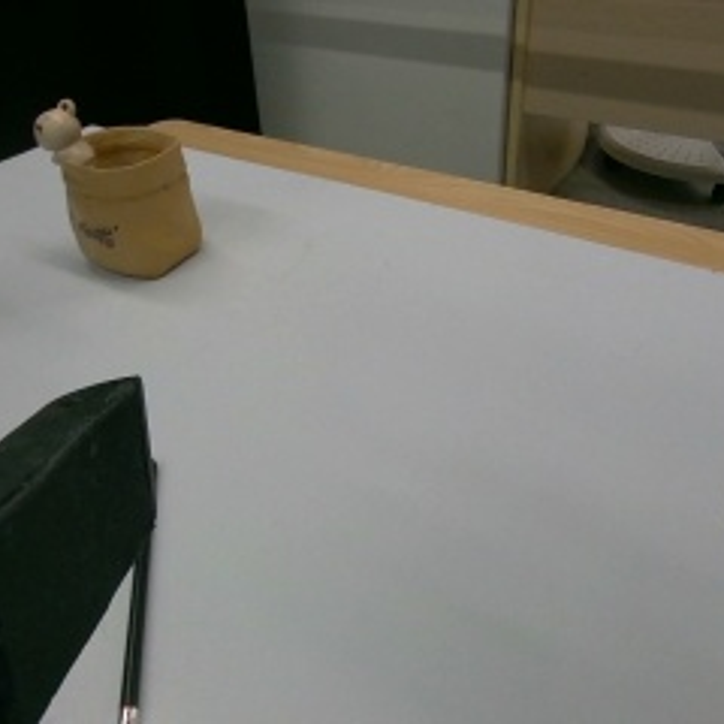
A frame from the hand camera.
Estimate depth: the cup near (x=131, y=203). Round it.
Its depth is about 16 inches.
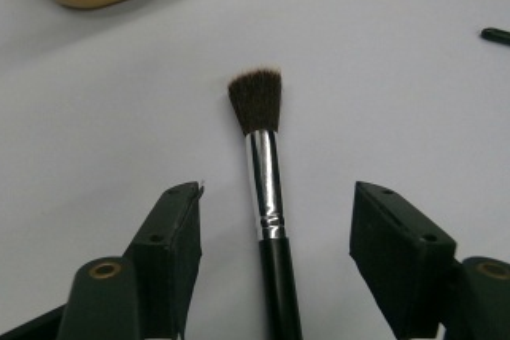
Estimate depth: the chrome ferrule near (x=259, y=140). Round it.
Its depth is about 6 inches.
